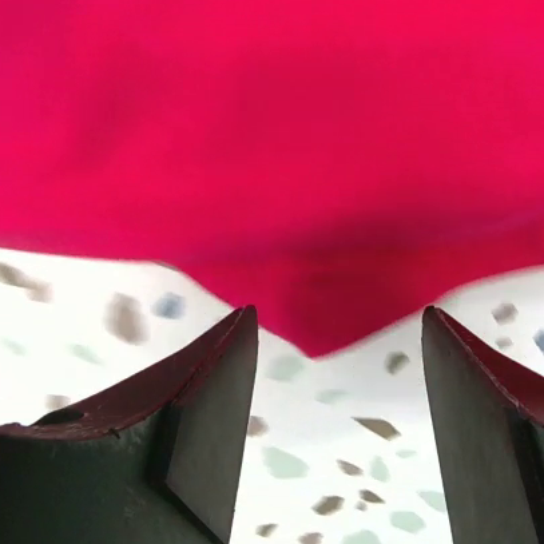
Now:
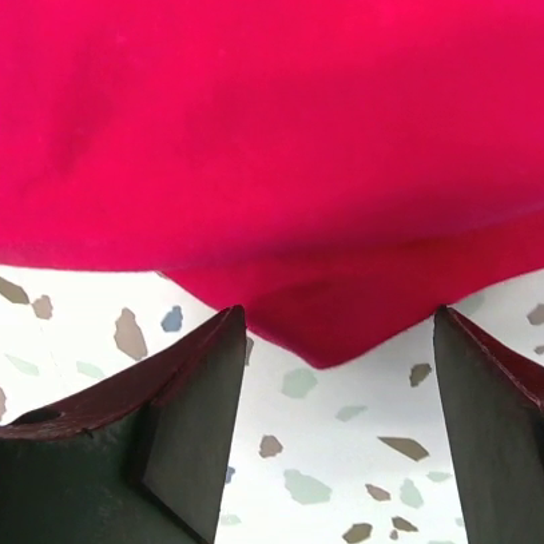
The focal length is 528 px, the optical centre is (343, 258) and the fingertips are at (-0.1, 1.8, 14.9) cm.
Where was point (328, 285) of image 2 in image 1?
[322, 281]
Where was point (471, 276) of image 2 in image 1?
[449, 278]
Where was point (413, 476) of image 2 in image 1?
[383, 453]
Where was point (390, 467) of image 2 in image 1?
[363, 445]
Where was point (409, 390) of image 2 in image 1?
[386, 377]
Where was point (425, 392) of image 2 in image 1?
[401, 379]
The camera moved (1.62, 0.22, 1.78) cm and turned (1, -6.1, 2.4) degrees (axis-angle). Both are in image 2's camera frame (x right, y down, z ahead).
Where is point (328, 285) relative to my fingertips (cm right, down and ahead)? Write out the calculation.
Match in image 1: (322, 281)
Lens distortion: small
Corrected for the turn = (322, 281) rotated by (-1, 6.1, -2.4) degrees = (379, 290)
Disparity in x = 379 - 328 = 51 px
Pixels from centre = 379 - 343 = 36 px
Depth = (focal length · move right - pixels from centre · move ahead) / disparity = (528 · 1.62 - 36 · 1.78) / 51 = (855.36 - 64.08) / 51 = 791.28 / 51 = 15.5 cm
Right of the camera = (x - centre x) · depth / focal length = (328 - 343) · 15.5 / 528 = -0.4 cm
Down from the camera = (y - centre y) · depth / focal length = (285 - 258) · 15.5 / 528 = 0.8 cm
From the fingertips = (right, down, depth) - fingertips = (-0.4, 0.8, 15.5) - (-0.1, 1.8, 14.9) = (-0.3, -1.0, 0.6) cm
If I closed now, would that point be between the fingertips? maybe
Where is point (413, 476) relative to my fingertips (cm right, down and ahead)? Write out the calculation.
Match in image 1: (383, 453)
Lens distortion: small
Corrected for the turn = (383, 453) rotated by (-1, 6.1, -2.4) degrees = (449, 463)
Disparity in x = 449 - 413 = 36 px
Pixels from centre = 449 - 343 = 106 px
Depth = (focal length · move right - pixels from centre · move ahead) / disparity = (528 · 1.62 - 106 · 1.78) / 36 = (855.36 - 188.68) / 36 = 666.68 / 36 = 18.5 cm
Right of the camera = (x - centre x) · depth / focal length = (413 - 343) · 18.5 / 528 = 2.5 cm
Down from the camera = (y - centre y) · depth / focal length = (476 - 258) · 18.5 / 528 = 7.6 cm
From the fingertips = (right, down, depth) - fingertips = (2.5, 7.6, 18.5) - (-0.1, 1.8, 14.9) = (2.6, 5.8, 3.6) cm
If I closed now, would that point be between the fingertips? no
